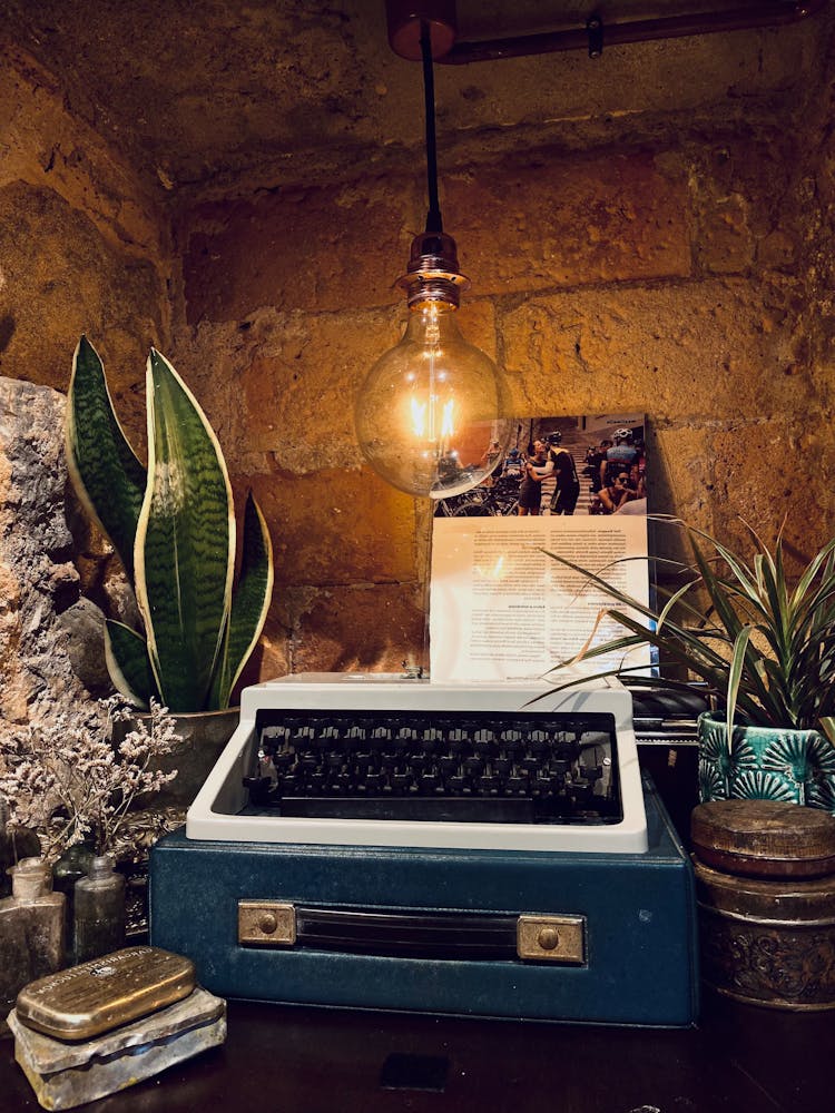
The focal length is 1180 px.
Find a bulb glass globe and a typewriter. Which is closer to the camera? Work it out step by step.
Bulb glass globe: at (433, 409), depth ≈ 87.8 cm
Typewriter: at (435, 856), depth ≈ 68.1 cm
Compare the depths: 68.1 < 87.8
Answer: typewriter
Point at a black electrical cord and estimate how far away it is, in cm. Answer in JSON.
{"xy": [430, 129], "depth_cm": 84.9}
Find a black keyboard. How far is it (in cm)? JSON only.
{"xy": [438, 767], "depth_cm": 75.8}
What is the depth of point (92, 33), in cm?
87.9
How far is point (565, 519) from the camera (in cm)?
96.1
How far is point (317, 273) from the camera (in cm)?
106.8
